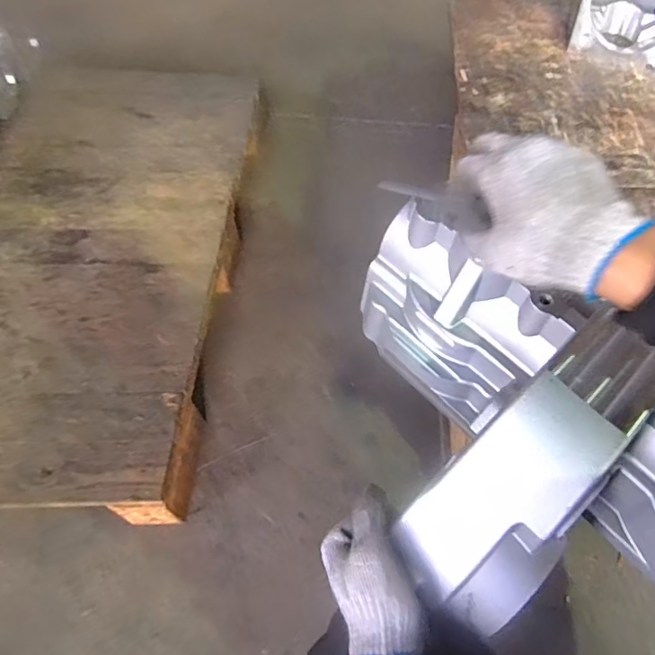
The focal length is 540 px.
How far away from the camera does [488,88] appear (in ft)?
2.937

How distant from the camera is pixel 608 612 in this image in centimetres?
83.2

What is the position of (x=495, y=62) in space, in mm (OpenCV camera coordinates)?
(305, -470, 936)

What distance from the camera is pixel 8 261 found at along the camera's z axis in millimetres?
1254

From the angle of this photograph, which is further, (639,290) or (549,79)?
(549,79)

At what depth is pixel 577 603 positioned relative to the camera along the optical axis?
0.851 metres

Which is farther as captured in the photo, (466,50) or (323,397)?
(323,397)

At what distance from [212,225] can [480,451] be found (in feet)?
3.338

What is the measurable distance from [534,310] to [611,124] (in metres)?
0.591

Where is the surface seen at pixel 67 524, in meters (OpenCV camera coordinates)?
(-0.435, 0.345, 1.022)

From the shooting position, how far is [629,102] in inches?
33.82

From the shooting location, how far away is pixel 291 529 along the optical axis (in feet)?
3.267

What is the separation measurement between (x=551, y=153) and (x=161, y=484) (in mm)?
812

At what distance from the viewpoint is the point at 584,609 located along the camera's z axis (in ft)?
2.770

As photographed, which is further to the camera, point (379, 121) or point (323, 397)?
point (379, 121)

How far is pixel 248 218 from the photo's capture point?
153.1 cm

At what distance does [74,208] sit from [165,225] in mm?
214

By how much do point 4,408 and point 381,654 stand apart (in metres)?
0.903

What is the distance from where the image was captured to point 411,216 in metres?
0.489

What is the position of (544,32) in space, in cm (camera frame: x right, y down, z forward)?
(42.5, -57.1, 100.6)

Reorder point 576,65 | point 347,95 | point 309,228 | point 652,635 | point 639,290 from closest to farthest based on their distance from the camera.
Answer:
point 639,290 < point 652,635 < point 576,65 < point 309,228 < point 347,95

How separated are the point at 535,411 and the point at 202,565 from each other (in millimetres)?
775

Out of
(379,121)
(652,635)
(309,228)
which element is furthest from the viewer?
(379,121)
